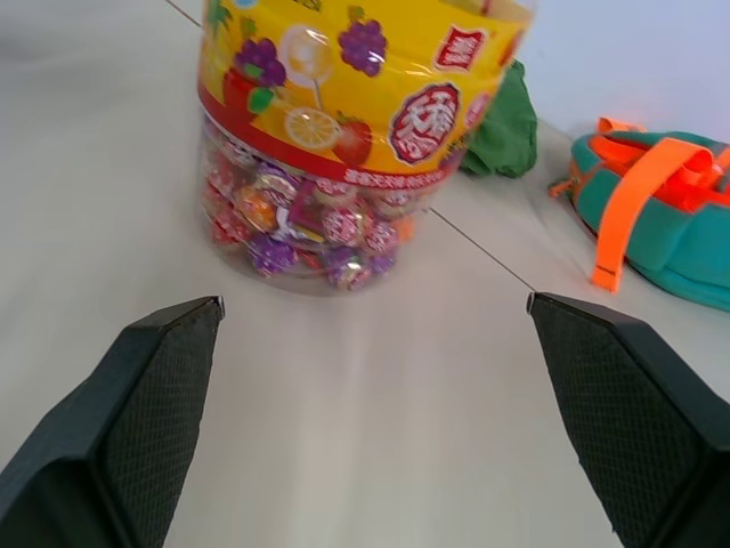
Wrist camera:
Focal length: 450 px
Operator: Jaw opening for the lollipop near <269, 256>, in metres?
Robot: Roughly 0.023 m.
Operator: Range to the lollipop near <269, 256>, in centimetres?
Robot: Roughly 23.7 cm.
